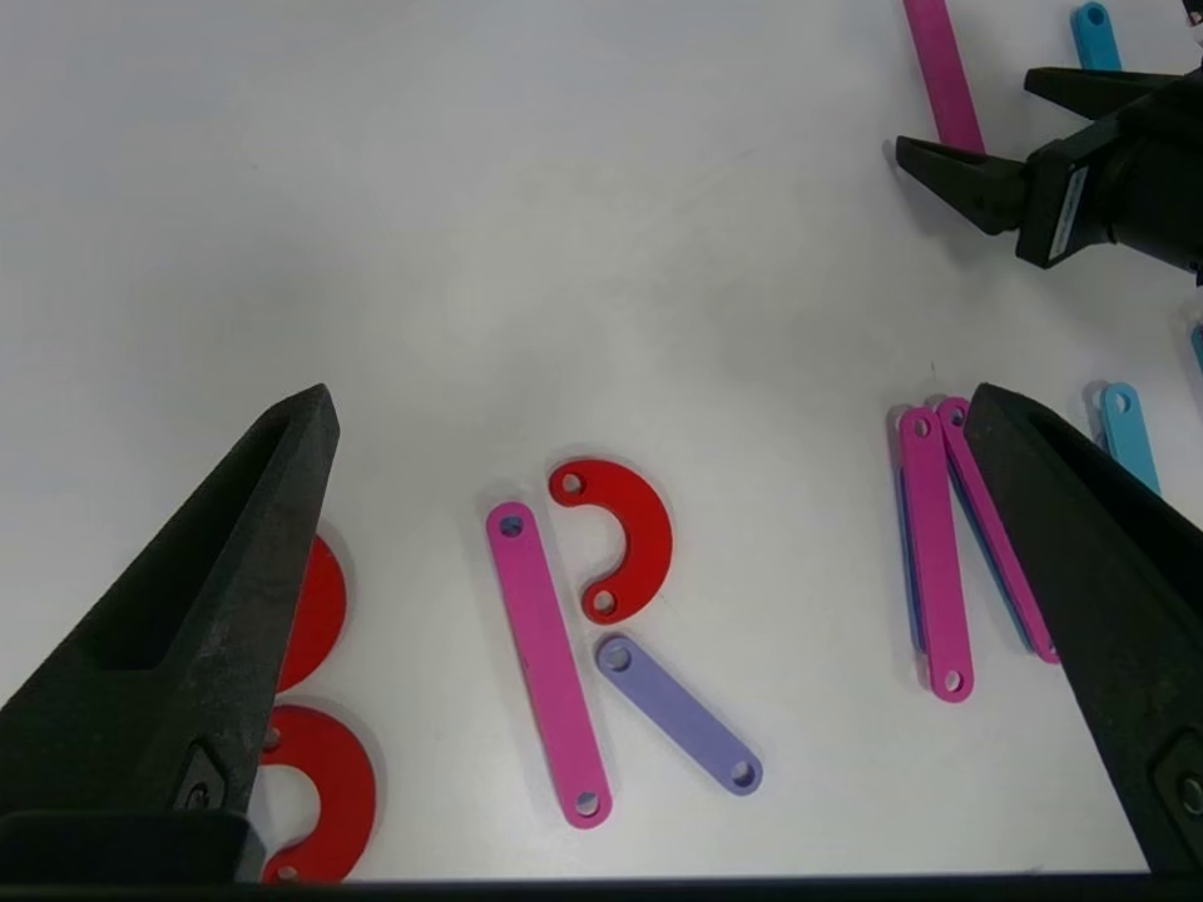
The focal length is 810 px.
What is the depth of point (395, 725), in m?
0.315
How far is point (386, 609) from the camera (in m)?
0.321
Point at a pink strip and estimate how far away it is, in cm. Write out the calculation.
Position in the image: (510, 524)
Edge pixels: (503, 504), (592, 826)
Size in pixels = sqrt((592 - 503)^2 + (826 - 504)^2) = 334 px
Physical size: about 13.1 cm
Distance from the camera = focal length * physical size / size in pixels = 810 * 13.1 / 334 = 31.8 cm
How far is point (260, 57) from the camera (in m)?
0.345
